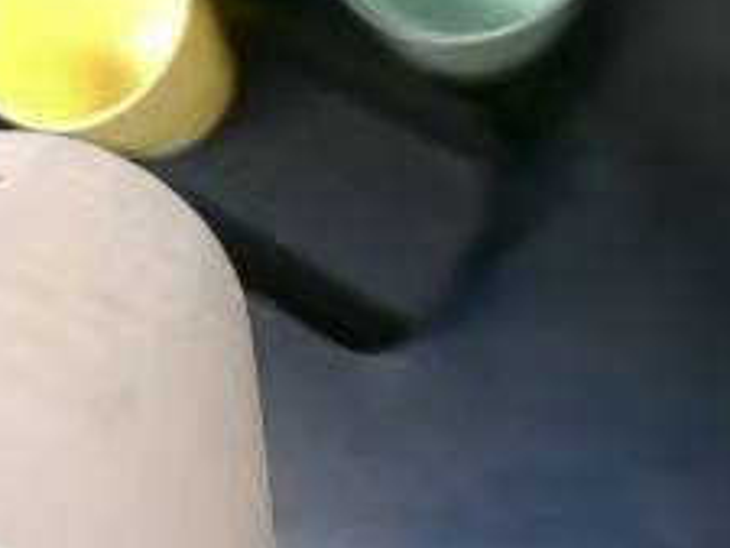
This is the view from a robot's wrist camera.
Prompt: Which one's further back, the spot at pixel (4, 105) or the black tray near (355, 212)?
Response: the black tray near (355, 212)

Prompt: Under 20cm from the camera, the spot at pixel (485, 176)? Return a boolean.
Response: false

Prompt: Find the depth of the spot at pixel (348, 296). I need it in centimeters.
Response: 38.1cm

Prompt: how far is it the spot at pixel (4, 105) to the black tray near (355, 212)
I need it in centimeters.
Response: 12.7cm

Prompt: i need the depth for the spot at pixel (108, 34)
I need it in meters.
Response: 0.348m

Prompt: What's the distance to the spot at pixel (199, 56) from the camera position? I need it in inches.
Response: 13.3in

